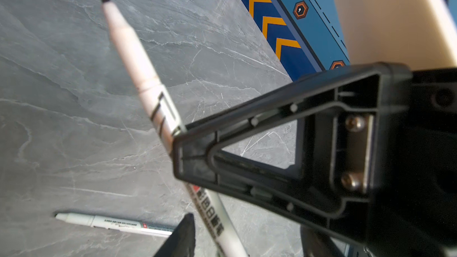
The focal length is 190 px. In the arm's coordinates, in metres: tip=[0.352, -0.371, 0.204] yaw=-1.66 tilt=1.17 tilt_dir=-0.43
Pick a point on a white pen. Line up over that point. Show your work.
White pen: pixel (133, 58)
Where the gripper would land: (250, 222)
Error right in the picture: about -0.070 m
Error up in the picture: about 0.041 m
Picture right, in the arm's axes = (cos(yaw), sin(yaw)) = (cos(-1.66), sin(-1.66)) = (-0.089, -0.996)
Picture up, in the arm's axes = (-sin(yaw), cos(yaw)) = (0.996, -0.089)
Move = error right * picture right + error up * picture up = -0.070 * (-0.089, -0.996) + 0.041 * (0.996, -0.089) = (0.047, 0.066) m
Target = tip + move = (0.352, -0.371) + (0.047, 0.066) = (0.399, -0.305) m
Distance to move = sqrt(0.047^2 + 0.066^2) = 0.081 m
Lined up to begin with (within 0.02 m)? 0.081 >= 0.02, so no
